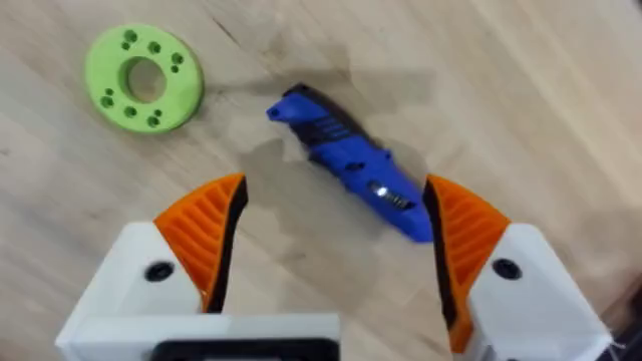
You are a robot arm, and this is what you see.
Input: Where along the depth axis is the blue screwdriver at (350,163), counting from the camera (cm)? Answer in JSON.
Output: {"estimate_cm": 32.8}
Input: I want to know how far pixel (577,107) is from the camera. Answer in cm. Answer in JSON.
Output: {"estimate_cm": 39.9}
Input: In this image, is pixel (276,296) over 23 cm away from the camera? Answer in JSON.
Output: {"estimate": true}
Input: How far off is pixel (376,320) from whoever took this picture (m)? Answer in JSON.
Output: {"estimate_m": 0.418}
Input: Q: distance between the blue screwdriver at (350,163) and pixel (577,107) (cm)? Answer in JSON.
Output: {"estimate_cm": 27.0}
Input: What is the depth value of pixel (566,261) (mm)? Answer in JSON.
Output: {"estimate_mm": 442}
